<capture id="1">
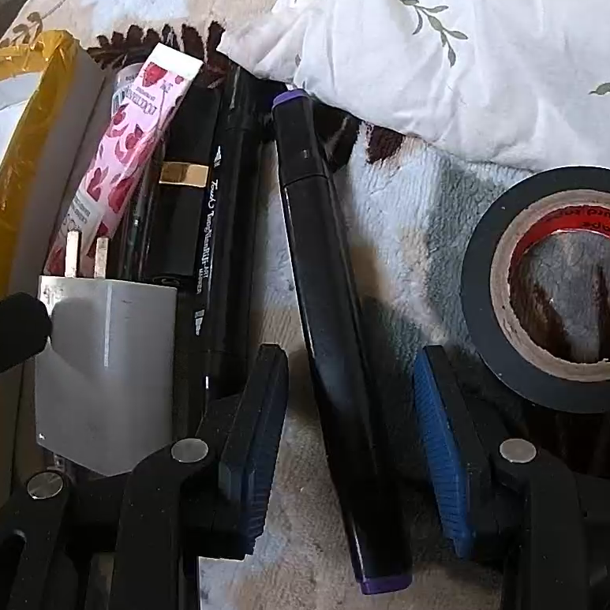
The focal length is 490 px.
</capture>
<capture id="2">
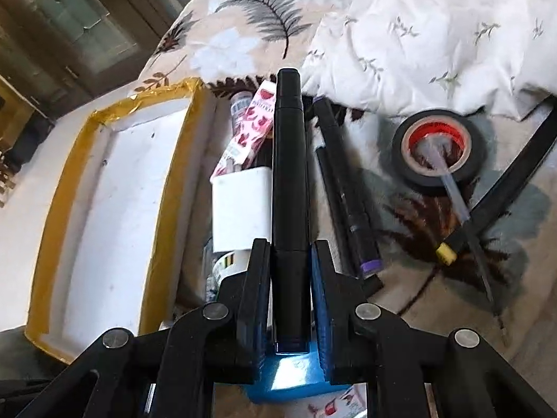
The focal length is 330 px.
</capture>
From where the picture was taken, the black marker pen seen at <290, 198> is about thirteen centimetres away.
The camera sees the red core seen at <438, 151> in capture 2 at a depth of twenty-one centimetres.
